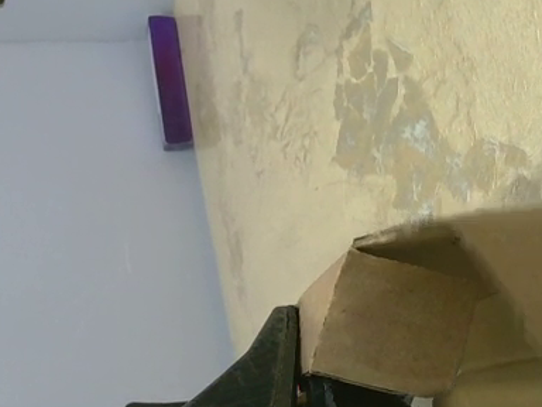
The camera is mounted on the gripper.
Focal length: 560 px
1. Judging by depth only, is the surface at column 448, row 55 nearer to the viewer than the surface at column 17, row 57? Return JSON.
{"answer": true}
2. Give the depth of the surface at column 347, row 337 relative to the camera. (Unit: cm) Return JSON.
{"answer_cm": 9.6}
3. The surface at column 352, row 67 or the surface at column 96, row 293: which one is nearer the camera? Return JSON.
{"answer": "surface at column 352, row 67"}
4. What margin of depth does the surface at column 168, row 99 have over the surface at column 522, row 86 (cm)? Return JSON.
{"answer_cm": 65.6}
